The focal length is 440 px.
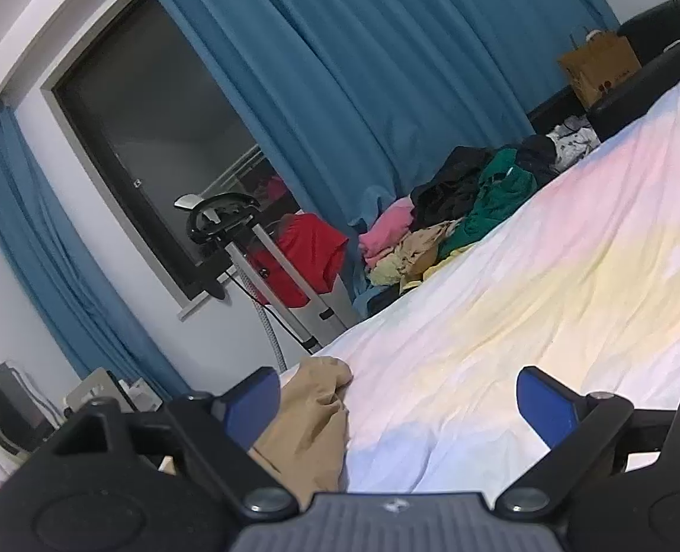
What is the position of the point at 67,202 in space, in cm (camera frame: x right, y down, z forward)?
(-137.0, -35.4, 186.5)

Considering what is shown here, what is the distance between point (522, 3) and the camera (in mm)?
1406

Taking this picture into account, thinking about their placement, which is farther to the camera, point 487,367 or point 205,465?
point 487,367

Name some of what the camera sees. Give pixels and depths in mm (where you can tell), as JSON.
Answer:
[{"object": "pastel bed", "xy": [658, 257], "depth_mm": 346}, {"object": "dark window", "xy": [154, 139]}]

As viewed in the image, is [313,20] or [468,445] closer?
[468,445]

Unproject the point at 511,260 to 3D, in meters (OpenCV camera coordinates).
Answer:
(0.233, -0.022, 0.569)

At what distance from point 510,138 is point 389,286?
761mm

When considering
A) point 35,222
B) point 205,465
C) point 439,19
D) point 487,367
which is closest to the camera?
point 205,465

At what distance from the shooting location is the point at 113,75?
5.944 ft

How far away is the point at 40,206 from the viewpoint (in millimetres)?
1780

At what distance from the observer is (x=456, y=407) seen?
1.332 feet

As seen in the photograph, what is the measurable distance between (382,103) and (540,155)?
68.1cm

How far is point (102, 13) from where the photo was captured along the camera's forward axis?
1.614 m

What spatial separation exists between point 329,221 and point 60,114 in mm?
1535

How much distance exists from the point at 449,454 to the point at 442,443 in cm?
2.0

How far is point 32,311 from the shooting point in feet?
6.198

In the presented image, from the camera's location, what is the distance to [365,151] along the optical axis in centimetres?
161.4

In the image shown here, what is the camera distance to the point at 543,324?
413 mm
